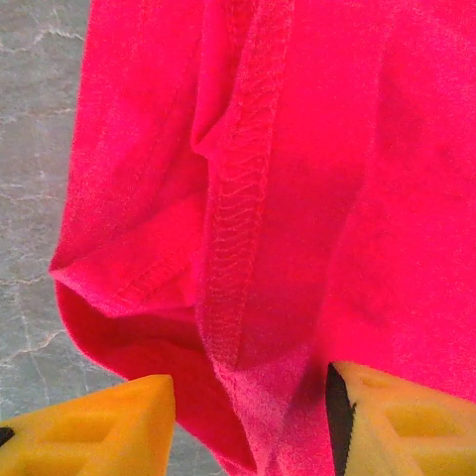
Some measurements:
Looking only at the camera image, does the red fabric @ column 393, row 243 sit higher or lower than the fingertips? The red fabric @ column 393, row 243 is higher in the camera image.
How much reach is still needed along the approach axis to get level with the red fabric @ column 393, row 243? For the fingertips to be even with the red fabric @ column 393, row 243, the arm must advance 3.9 cm.
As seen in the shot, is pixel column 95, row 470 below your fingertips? Yes.
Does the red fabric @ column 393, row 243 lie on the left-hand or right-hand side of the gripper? The red fabric @ column 393, row 243 is positioned to the gripper's right.
